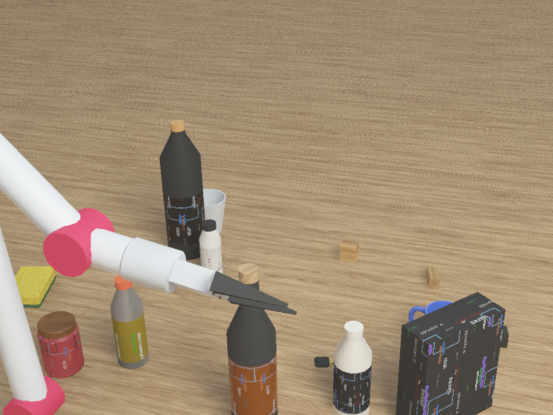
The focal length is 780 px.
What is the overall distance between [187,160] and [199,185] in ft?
0.231

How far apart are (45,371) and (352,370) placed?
21.96 inches

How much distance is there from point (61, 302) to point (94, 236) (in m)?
0.695

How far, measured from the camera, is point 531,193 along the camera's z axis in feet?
6.555

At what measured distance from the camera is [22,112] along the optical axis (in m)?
2.578

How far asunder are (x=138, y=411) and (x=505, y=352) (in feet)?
2.187

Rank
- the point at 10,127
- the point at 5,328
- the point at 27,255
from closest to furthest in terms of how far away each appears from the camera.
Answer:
the point at 5,328 → the point at 27,255 → the point at 10,127

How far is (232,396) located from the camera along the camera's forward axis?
1.235 meters

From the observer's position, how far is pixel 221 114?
8.294 feet

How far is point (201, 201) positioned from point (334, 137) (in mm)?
743

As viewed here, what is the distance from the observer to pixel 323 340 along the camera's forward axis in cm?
148.1

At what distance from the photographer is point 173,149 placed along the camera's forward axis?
1636mm

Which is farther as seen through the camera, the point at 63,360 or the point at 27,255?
the point at 27,255

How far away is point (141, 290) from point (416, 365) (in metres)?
0.675

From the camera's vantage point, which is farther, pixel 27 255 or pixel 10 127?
pixel 10 127

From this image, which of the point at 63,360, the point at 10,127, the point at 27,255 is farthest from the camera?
the point at 10,127

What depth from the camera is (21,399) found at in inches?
45.08

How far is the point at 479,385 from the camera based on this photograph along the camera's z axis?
1.266 meters

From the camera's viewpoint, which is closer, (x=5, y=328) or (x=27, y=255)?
(x=5, y=328)

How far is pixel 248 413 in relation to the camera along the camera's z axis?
4.032ft

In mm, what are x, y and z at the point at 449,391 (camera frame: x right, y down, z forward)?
(270, 286, 1224)

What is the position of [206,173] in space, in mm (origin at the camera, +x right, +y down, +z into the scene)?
(-192, -93, 2140)

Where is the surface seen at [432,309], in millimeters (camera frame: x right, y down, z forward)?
(287, 187, 1443)
